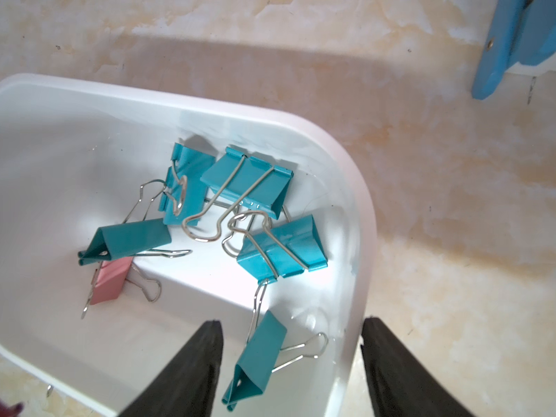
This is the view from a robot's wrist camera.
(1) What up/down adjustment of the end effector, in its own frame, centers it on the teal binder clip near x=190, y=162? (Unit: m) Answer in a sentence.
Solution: Relative to where the jaws point in the wrist view, the teal binder clip near x=190, y=162 is 0.036 metres up.
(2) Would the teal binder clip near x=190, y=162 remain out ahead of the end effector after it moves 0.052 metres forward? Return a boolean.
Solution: true
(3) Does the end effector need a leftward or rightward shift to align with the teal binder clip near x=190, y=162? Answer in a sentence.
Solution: In the photo, the teal binder clip near x=190, y=162 is found to the left of the gripper.
